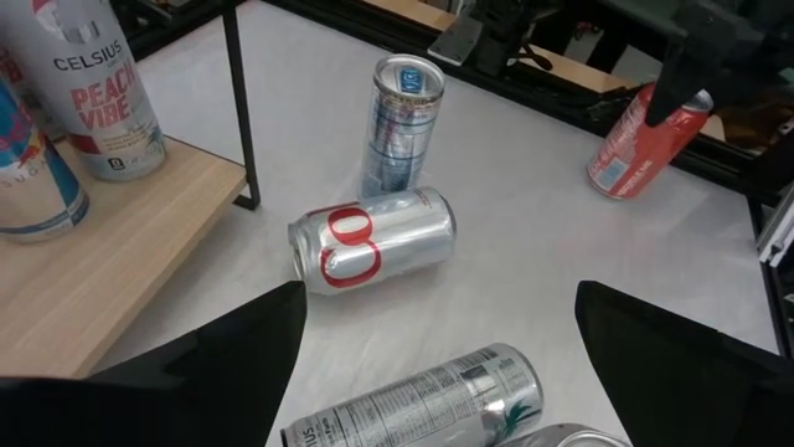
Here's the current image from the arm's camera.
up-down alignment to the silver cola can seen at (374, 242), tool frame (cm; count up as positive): -5.3
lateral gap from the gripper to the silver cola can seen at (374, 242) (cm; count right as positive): -3.0
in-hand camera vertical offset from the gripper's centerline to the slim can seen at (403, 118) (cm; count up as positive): 3.0
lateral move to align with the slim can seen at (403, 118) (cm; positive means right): -0.9
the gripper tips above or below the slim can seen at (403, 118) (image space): below
